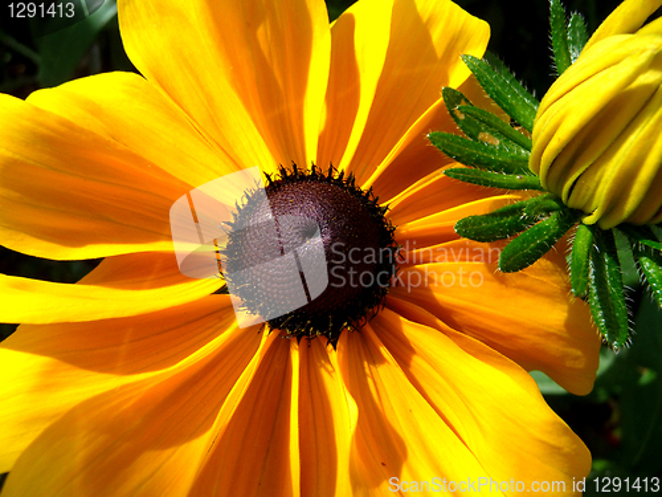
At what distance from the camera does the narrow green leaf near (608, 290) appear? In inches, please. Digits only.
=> 3.7
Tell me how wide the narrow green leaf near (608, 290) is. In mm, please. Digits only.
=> 4
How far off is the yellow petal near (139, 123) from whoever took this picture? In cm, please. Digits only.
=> 10.8
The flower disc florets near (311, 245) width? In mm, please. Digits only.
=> 19
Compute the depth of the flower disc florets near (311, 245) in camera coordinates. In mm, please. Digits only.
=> 99
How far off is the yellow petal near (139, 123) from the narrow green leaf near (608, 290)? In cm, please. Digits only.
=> 5.6
